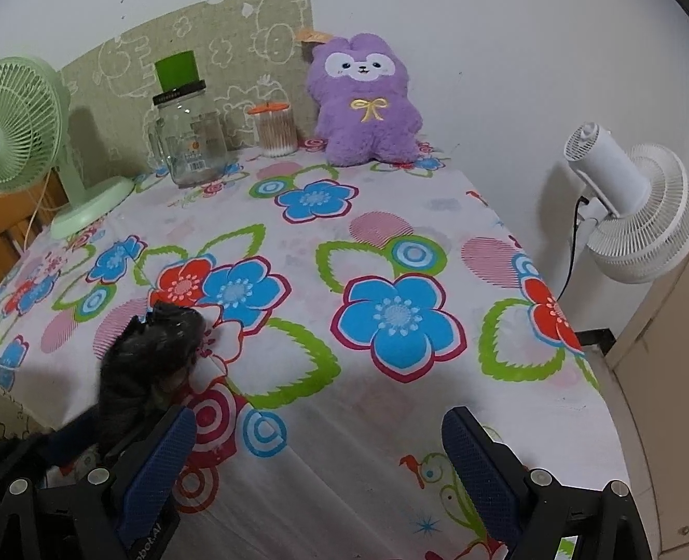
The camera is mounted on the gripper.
| the spot at pixel x=396, y=231 z-depth (mm) | 267 |
| the spot at pixel x=350, y=189 z-depth (mm) | 333 |
| the spot at pixel x=510, y=207 z-depth (mm) | 603 |
| d(the spot at pixel x=285, y=197, the spot at pixel x=396, y=231) (mm) | 130 |
| shallower of the spot at pixel x=285, y=197 and the spot at pixel x=266, y=404 | spot at pixel x=266, y=404 |
